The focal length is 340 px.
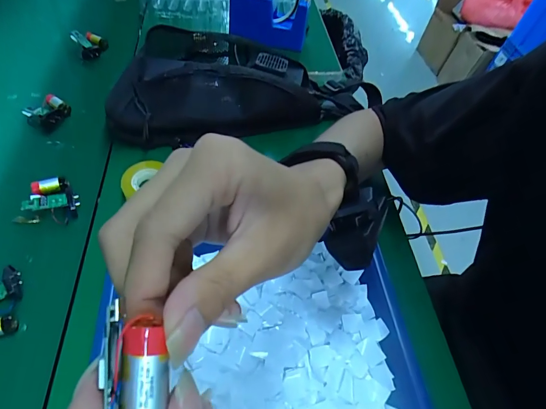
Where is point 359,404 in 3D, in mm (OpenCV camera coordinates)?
(66, 155, 272)

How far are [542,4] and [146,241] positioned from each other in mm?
1928

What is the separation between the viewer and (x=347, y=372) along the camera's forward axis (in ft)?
0.92

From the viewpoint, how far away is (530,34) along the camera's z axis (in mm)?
1513

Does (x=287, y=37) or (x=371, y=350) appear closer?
(x=371, y=350)

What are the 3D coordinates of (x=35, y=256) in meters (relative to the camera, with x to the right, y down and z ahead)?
(-0.242, 0.053, 0.327)

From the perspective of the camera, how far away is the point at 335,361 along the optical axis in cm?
28.3

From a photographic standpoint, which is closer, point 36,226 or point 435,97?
point 435,97

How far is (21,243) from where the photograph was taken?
0.33m

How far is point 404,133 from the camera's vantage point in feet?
1.08

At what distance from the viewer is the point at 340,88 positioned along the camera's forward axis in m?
0.54

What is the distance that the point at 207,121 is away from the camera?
0.43 metres

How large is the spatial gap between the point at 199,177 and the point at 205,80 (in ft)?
1.09

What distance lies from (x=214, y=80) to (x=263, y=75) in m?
0.06

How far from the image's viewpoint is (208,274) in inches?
4.91

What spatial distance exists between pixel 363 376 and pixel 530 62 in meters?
0.26

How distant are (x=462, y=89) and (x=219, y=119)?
26.4 cm

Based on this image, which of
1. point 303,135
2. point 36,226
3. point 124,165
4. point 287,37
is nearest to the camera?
point 36,226

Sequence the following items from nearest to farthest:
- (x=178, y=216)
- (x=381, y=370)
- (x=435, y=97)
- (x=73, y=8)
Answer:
(x=178, y=216), (x=381, y=370), (x=435, y=97), (x=73, y=8)

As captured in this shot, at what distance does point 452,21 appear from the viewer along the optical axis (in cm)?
213.6

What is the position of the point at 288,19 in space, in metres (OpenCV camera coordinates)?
(0.024, -0.313, 0.582)

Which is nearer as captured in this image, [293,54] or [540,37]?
[293,54]

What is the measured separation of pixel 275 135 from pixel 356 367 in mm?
307
